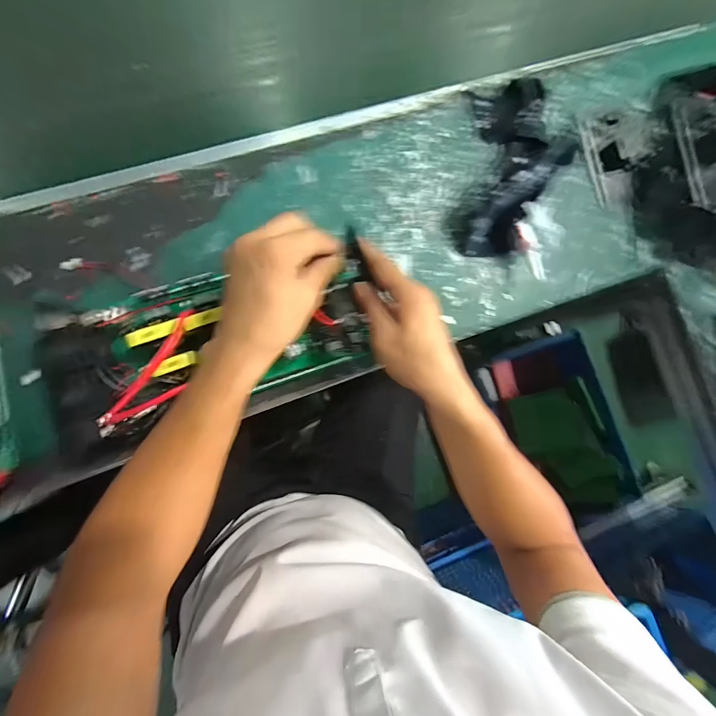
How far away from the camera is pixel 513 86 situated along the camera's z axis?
37.6cm

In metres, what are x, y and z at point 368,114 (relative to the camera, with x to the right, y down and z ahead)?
(0.013, -0.284, 0.366)

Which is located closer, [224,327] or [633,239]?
[224,327]

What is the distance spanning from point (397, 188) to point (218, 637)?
0.503 m

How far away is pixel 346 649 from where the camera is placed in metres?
0.228

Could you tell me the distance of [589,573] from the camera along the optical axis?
0.970ft

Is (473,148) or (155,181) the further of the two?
(473,148)

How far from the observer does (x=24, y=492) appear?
0.308 m

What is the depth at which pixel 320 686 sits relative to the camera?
0.643ft

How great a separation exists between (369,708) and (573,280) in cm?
44.3

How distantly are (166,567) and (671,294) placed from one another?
622 mm

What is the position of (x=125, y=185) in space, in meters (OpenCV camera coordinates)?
(-0.246, -0.182, 0.332)

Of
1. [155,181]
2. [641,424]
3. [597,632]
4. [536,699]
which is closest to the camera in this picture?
[536,699]

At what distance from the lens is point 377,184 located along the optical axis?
364 millimetres

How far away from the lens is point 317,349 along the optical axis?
342mm

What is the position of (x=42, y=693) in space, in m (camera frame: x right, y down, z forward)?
(-0.194, 0.206, 0.193)

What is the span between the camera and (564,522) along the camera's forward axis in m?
0.315

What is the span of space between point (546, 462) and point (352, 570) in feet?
2.880

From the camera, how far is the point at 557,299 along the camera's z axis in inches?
15.08

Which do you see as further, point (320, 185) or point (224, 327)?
point (320, 185)

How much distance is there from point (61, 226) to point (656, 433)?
63.18 inches

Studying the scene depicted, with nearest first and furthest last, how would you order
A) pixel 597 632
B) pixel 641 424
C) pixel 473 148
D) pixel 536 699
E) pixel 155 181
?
pixel 536 699
pixel 597 632
pixel 155 181
pixel 473 148
pixel 641 424

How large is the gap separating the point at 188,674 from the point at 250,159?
53.0cm
